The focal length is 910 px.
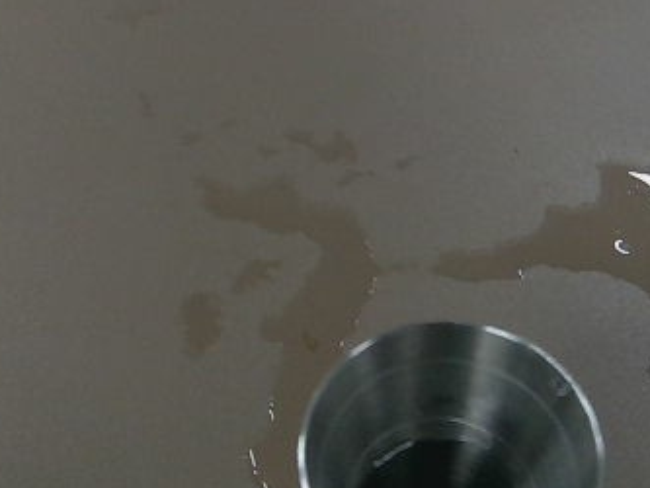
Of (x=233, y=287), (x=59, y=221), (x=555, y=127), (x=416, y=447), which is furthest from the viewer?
(x=555, y=127)

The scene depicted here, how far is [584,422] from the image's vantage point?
14.7 centimetres

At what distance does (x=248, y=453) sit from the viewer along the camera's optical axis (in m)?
0.271

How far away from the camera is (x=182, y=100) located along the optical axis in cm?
37.1

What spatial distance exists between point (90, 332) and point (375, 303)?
9.3 cm

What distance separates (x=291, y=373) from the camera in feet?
0.944

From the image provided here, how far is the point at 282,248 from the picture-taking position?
320 millimetres

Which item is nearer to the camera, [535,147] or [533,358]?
[533,358]

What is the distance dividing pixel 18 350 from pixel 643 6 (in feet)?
0.985

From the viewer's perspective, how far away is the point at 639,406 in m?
0.275

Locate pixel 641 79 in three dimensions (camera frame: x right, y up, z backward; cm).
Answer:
(13.3, 6.9, -37.1)

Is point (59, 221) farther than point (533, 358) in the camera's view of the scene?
Yes

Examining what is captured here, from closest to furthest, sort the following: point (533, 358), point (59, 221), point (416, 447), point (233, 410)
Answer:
point (533, 358), point (416, 447), point (233, 410), point (59, 221)

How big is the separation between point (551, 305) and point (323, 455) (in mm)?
164

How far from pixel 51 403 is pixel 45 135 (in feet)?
0.396

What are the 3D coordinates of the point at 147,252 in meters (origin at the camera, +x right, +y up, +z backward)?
(-0.062, -0.003, -0.321)

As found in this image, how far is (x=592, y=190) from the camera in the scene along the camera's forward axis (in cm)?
33.2

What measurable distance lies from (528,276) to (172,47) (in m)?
0.187

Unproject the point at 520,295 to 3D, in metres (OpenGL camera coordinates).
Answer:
(0.066, -0.017, -0.303)

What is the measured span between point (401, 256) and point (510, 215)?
0.146 ft

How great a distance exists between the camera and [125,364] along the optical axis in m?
0.292

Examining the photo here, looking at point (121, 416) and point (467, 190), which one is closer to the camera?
point (121, 416)

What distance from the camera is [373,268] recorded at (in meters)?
0.313
